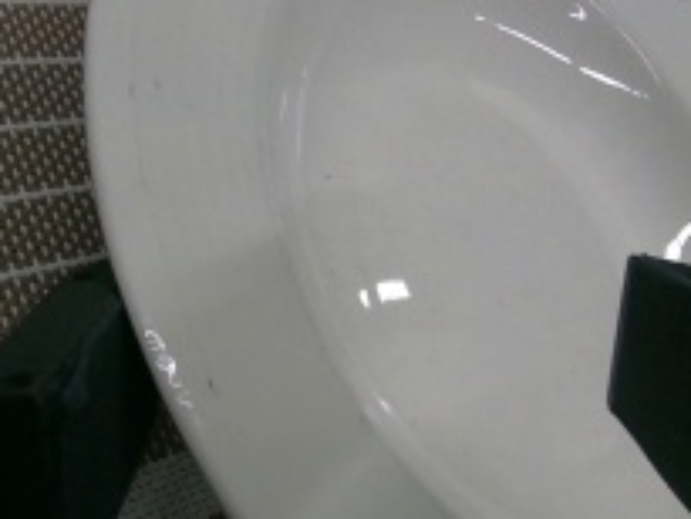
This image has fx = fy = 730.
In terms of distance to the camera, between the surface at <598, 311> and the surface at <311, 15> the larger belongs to the surface at <598, 311>.
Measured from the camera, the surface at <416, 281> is 15.5 cm away.
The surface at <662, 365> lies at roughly 9.9 cm from the camera.
